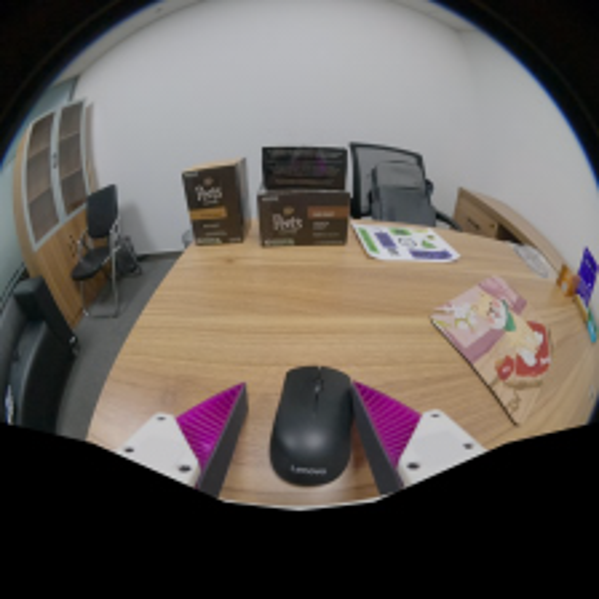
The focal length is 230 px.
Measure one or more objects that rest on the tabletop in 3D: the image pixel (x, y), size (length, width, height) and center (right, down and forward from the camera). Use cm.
black computer mouse: [314, 415], [9.7, 5.7, 3.7], [1.0, 9.5, 15.8] cm

